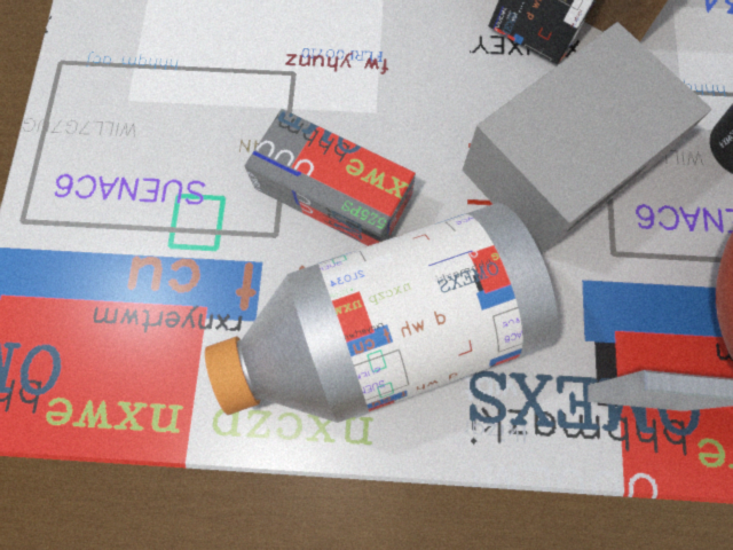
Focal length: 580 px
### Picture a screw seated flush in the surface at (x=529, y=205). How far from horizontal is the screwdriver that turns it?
approx. 0 degrees

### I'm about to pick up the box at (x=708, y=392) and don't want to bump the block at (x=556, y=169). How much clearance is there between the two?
approx. 0.066m

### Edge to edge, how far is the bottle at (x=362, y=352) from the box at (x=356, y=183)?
approx. 0.007m

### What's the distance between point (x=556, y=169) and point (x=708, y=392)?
approx. 0.107m

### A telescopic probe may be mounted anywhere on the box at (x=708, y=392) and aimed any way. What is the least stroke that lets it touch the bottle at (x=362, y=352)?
approx. 0.029m

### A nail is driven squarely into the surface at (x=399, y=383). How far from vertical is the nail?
approx. 58 degrees

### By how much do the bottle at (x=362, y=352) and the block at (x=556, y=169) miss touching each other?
approx. 0.017m

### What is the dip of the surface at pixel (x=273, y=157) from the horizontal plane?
approx. 0 degrees

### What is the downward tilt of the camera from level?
approx. 74 degrees

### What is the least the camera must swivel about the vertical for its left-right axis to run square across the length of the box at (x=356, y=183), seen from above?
approx. 60 degrees

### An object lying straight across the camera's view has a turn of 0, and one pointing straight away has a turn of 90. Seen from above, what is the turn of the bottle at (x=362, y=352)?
approx. 19 degrees

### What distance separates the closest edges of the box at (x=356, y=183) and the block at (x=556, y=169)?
approx. 0.030m

